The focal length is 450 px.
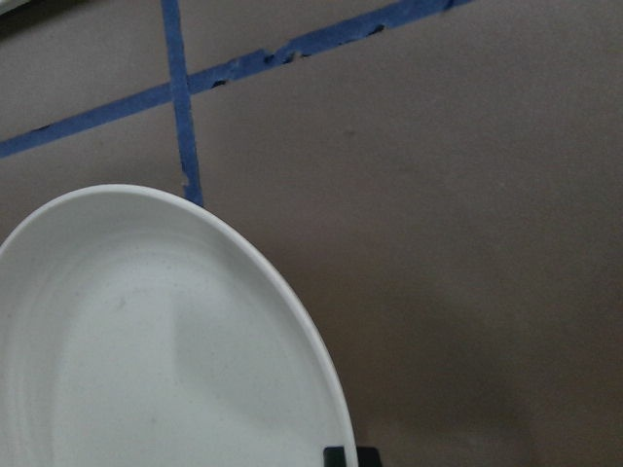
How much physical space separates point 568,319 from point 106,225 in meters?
0.182

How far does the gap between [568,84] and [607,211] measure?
1.79 inches

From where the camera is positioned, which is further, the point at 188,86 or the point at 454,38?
the point at 188,86

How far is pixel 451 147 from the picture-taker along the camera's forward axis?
0.168 meters

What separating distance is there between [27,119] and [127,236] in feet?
0.384

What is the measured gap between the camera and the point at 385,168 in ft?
0.580

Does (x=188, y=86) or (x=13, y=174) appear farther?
(x=13, y=174)

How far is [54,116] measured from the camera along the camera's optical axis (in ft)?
0.798

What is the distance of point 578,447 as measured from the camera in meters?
0.150

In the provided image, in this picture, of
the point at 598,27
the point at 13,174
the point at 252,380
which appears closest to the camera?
the point at 598,27

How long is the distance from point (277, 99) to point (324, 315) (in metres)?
0.094

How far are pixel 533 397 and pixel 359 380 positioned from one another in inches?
2.45

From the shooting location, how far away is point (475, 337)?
0.163 metres

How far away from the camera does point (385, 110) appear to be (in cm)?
17.7

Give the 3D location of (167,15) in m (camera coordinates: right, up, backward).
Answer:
(-0.070, 0.105, -0.216)

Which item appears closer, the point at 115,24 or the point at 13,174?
the point at 115,24

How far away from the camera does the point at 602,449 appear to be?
14.7 centimetres

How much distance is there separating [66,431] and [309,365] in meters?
0.140

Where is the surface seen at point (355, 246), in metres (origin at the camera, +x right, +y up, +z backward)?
(0.017, -0.006, -0.181)

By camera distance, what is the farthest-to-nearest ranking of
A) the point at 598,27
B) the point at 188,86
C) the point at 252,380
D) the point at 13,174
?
1. the point at 13,174
2. the point at 188,86
3. the point at 252,380
4. the point at 598,27

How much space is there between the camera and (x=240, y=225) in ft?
0.659

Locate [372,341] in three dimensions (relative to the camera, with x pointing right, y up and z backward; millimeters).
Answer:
(23, -43, -177)

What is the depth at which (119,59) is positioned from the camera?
0.746 feet
